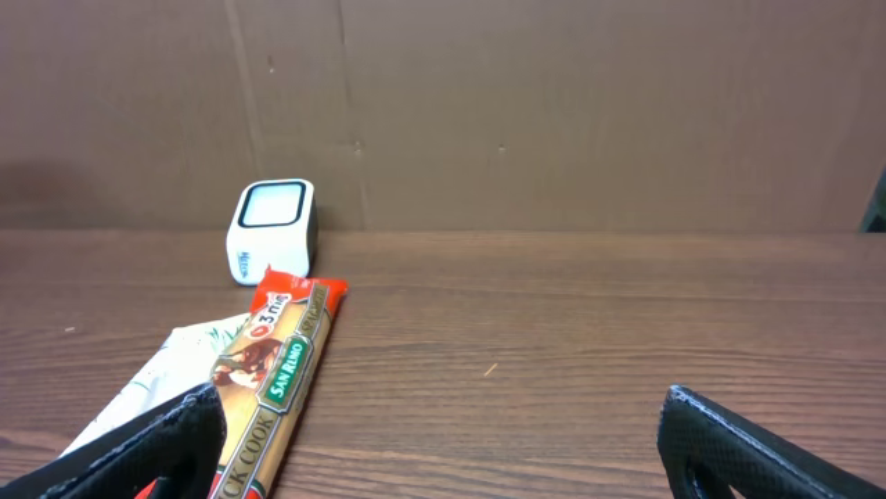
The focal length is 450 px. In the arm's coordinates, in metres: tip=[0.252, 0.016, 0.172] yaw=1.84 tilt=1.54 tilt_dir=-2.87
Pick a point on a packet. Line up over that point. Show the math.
Packet: pixel (270, 374)
Going straight down, the gripper lands: below the image
Error right in the image ≈ -0.128 m
Error up in the image ≈ 0.179 m
Image right, in the arm's axes = (cos(yaw), sin(yaw)) = (cos(1.84), sin(1.84)) = (-0.266, 0.964)
Image up, in the arm's axes = (-sin(yaw), cos(yaw)) = (-0.964, -0.266)
Move = error right * image right + error up * image up = -0.128 * (-0.266, 0.964) + 0.179 * (-0.964, -0.266) = (-0.139, -0.171) m
Target = tip + move = (0.252, 0.016) + (-0.139, -0.171) = (0.113, -0.155) m
Length of the move = sqrt((-0.139)^2 + (-0.171)^2) = 0.220 m
Already lined up (within 0.02 m)? 0.220 >= 0.02, so no
